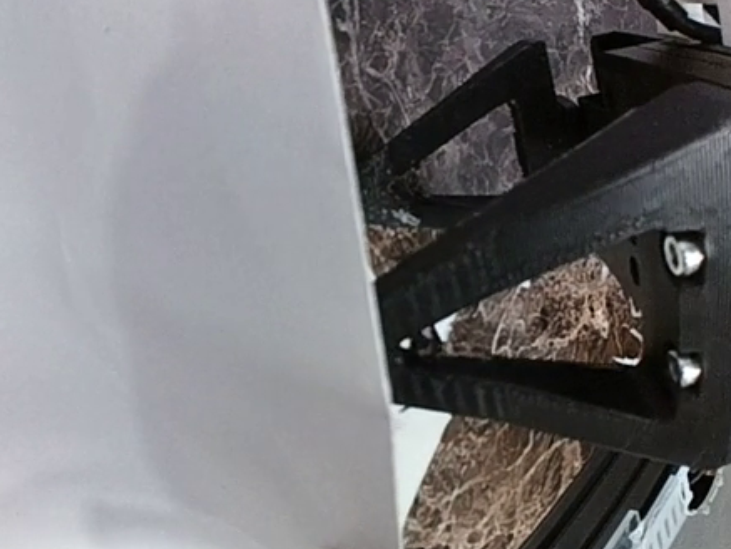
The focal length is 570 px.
A string stretched from pixel (686,452) to pixel (15,338) would measure 14.5 cm.
The range from the camera to pixel (711,107) is 6.8 cm.
From pixel (407,382) to pixel (445,345) it is 10.9 cm.
Ranking pixel (46,196) and pixel (445,345) by depth, the farther comes out as pixel (445,345).
The Euclidean distance from pixel (599,511) to pixel (46,196) measures 28.0 cm.
Of the two, pixel (686,452) and pixel (15,338), the farther is pixel (15,338).
From where the picture was taken, pixel (407,382) is about 9.7 cm away.
The camera sees pixel (599,511) at a depth of 26.3 cm.
